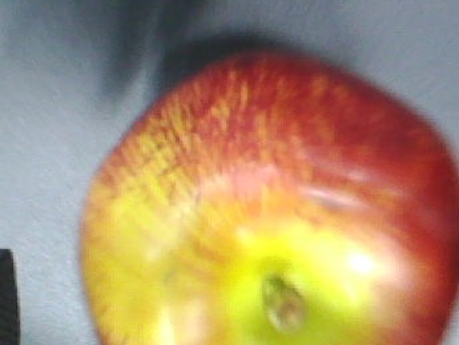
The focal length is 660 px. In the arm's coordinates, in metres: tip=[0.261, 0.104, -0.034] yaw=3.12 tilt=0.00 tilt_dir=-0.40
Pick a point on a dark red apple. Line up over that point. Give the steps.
Dark red apple: pixel (276, 325)
Spot straight below the gripper: (256, 295)
Error right in the image ≈ 0.003 m
Error up in the image ≈ 0.002 m
Image right, in the arm's axes = (cos(yaw), sin(yaw)) = (cos(3.12), sin(3.12)) = (-1.000, 0.022)
Image up, in the arm's axes = (-sin(yaw), cos(yaw)) = (-0.022, -1.000)
Move = error right * image right + error up * image up = 0.003 * (-1.000, 0.022) + 0.002 * (-0.022, -1.000) = (-0.003, -0.002) m
New position = tip + move = (0.261, 0.104) + (-0.003, -0.002) = (0.258, 0.102) m
Length of the move = sqrt((-0.003)^2 + (-0.002)^2) = 0.004 m
Lined up before moving (within 0.02 m)? 0.004 < 0.02, so yes
